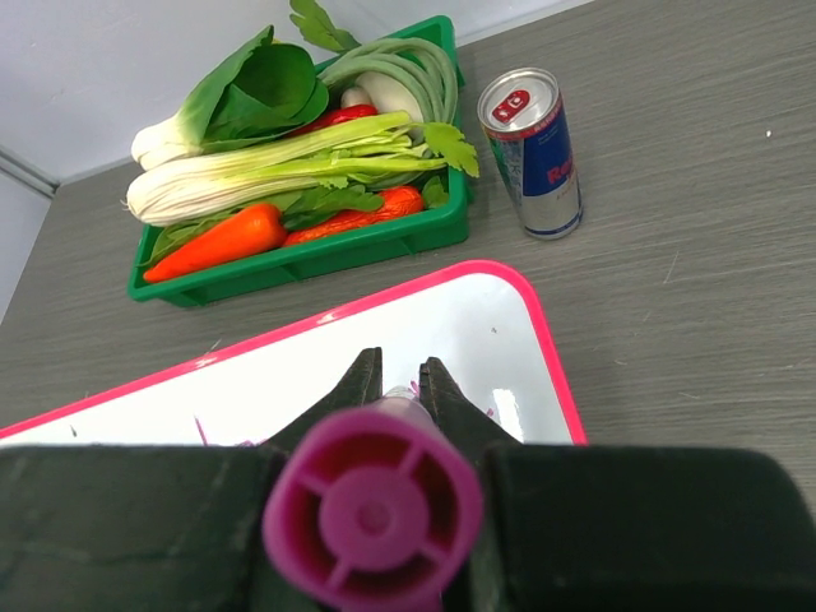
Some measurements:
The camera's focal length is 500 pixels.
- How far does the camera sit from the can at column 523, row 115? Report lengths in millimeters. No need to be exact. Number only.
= 307
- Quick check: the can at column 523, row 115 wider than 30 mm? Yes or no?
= Yes
